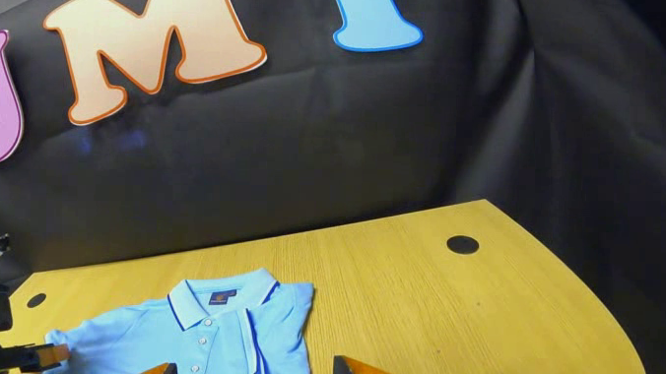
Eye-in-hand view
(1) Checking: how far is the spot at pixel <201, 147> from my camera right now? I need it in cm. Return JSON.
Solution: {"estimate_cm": 48.3}
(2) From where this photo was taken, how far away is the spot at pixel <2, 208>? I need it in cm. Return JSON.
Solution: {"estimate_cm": 36.6}
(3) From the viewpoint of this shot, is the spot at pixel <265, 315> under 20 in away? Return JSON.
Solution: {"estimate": true}
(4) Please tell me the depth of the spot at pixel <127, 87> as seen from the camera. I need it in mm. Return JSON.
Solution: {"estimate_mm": 408}
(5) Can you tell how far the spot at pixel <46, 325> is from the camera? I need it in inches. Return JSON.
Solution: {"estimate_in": 12.6}
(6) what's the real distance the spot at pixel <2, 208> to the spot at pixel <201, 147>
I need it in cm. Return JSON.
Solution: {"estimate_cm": 46.2}
